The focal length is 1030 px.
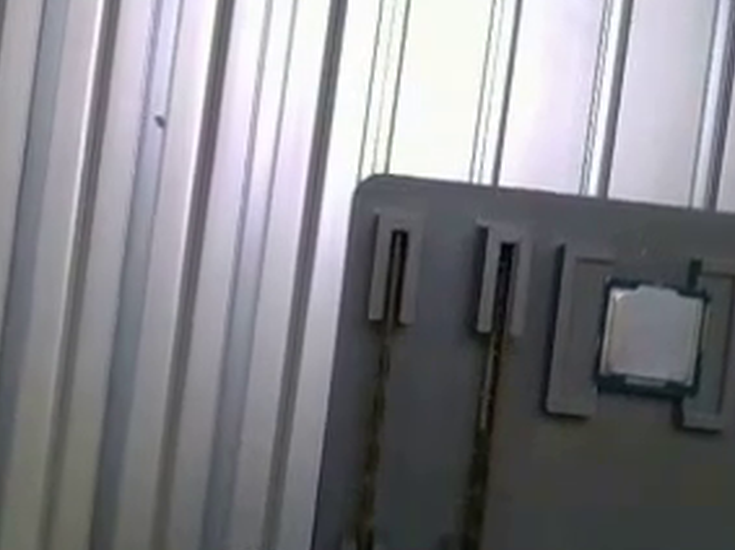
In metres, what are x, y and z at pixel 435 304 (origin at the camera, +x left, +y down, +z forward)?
(-0.023, 0.010, 0.357)

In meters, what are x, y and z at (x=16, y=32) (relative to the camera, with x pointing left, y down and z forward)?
(0.124, -0.086, 0.358)

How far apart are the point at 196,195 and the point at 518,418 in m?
0.137

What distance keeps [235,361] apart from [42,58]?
0.127m

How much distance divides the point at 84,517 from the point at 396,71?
19.3cm

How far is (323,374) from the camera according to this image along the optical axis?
14.28 inches

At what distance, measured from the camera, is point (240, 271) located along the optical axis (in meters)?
0.362

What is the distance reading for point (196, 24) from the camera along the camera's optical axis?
360 millimetres

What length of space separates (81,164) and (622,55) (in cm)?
19.5

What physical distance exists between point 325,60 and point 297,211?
0.054m

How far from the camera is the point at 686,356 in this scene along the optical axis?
35.0 cm

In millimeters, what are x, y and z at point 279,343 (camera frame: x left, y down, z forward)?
(31, 24, 363)

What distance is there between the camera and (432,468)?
0.359m

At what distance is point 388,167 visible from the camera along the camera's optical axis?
0.362 metres

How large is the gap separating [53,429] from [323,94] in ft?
0.499

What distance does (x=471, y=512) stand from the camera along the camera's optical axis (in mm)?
357

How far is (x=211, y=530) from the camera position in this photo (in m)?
0.364

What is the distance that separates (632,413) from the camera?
1.181ft
